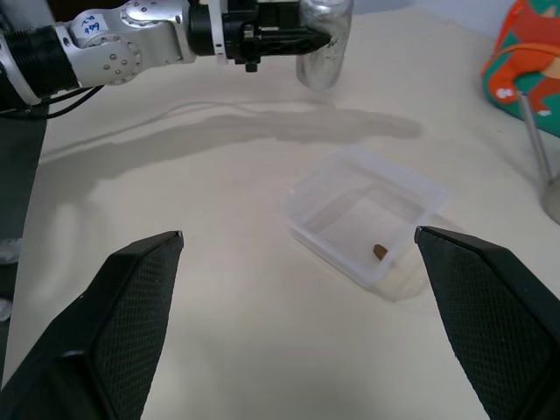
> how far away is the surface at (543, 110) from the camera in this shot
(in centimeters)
About 40.9 centimeters
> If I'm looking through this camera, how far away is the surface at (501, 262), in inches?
About 2.8 inches
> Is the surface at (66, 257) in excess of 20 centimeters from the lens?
Yes
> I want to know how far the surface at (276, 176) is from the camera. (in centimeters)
About 36.9 centimeters
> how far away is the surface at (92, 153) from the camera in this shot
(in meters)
About 0.392 meters
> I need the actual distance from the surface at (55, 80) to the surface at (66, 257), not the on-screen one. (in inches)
About 6.3 inches
